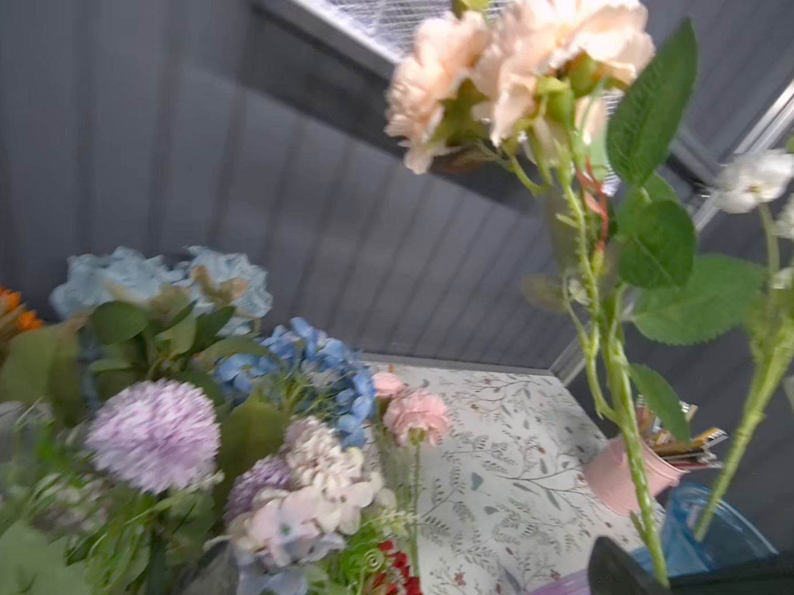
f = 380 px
Q1. A vertical partition drawn in the image halfway between the blue hydrangea seen at column 317, row 380 and the peach bloom seen at column 451, row 41 splits the picture in two. Which part holds the peach bloom seen at column 451, row 41: left or right?
A1. Right.

Q2. Someone says the peach bloom seen at column 451, row 41 is nearer to the camera than the blue hydrangea seen at column 317, row 380. Are they right?
A2. Yes.

Q3. Which side edge of the image is the peach bloom seen at column 451, row 41 not nearer to than the blue hydrangea seen at column 317, row 380, right or left?
A3. Left.

Q4. Does the blue hydrangea seen at column 317, row 380 fall short of being as close to the camera as the peach bloom seen at column 451, row 41?
A4. Yes.

Q5. If you index the photo as a matrix with rows counted from the top, does the blue hydrangea seen at column 317, row 380 sit in a later row than the peach bloom seen at column 451, row 41?
A5. Yes.

